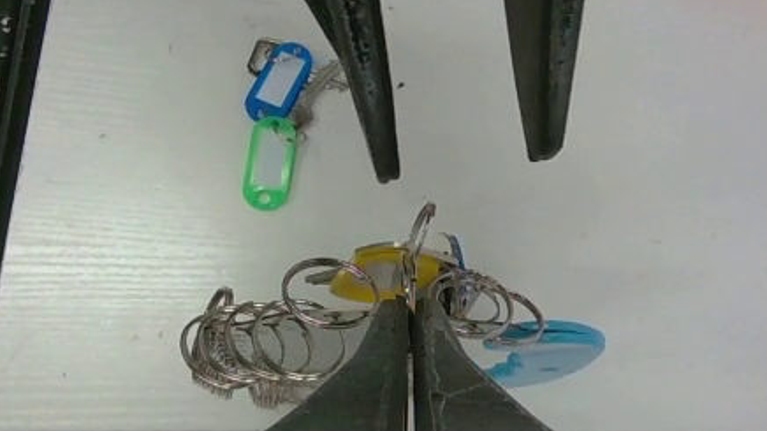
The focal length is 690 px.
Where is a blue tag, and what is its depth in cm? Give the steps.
Pixel: (275, 92)
Endpoints: (261, 73), (300, 94)
Apparent span = √((300 - 261)² + (94 - 73)²) = 44 px
Physical span ≈ 2.2 cm
Depth = focal length × physical span / apparent span = 690 × 2.2 / 44 = 34.5 cm
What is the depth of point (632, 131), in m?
0.404
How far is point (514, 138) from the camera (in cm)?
38.2
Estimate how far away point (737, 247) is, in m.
0.397
